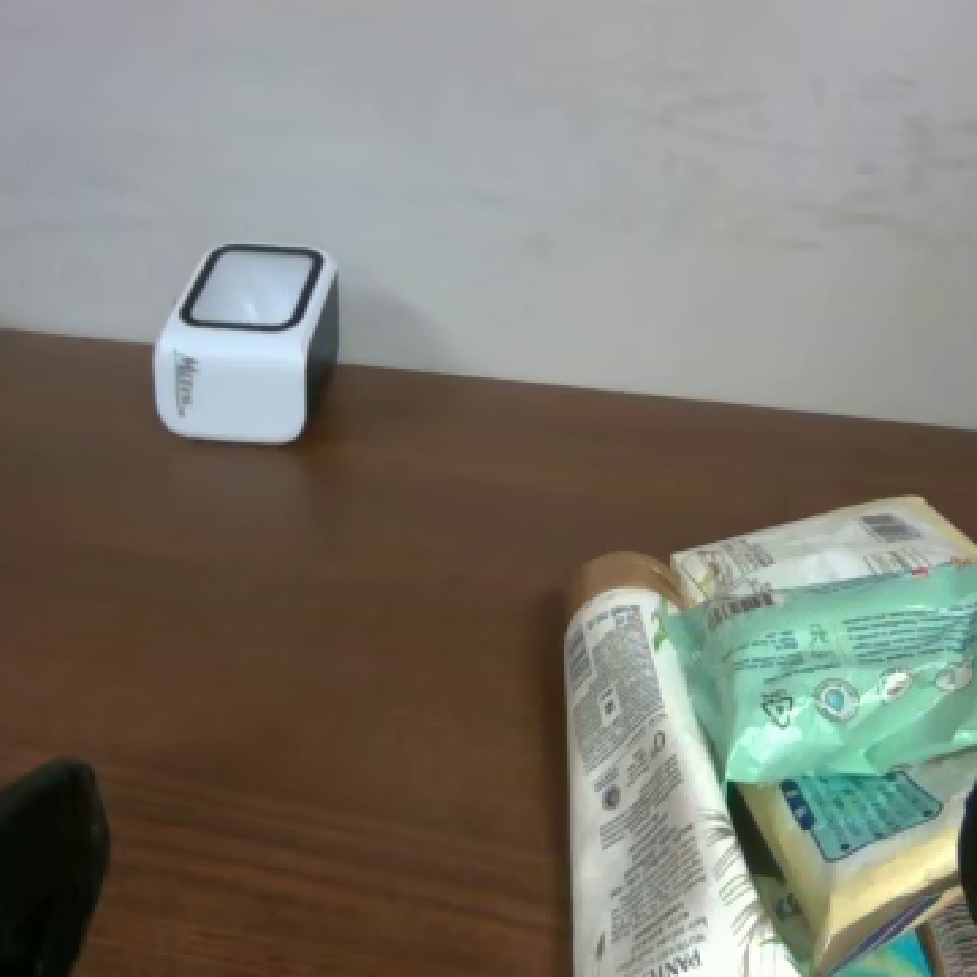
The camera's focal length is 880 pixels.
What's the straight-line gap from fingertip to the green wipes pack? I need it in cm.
roughly 19.4 cm

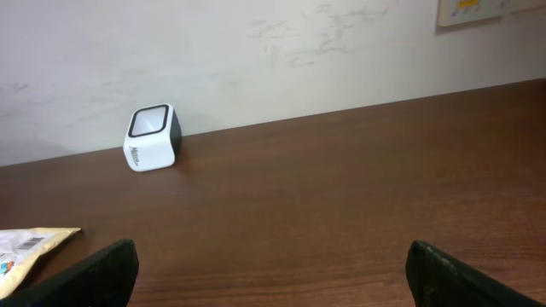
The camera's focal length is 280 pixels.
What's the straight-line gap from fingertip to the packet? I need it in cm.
roughly 38.9 cm

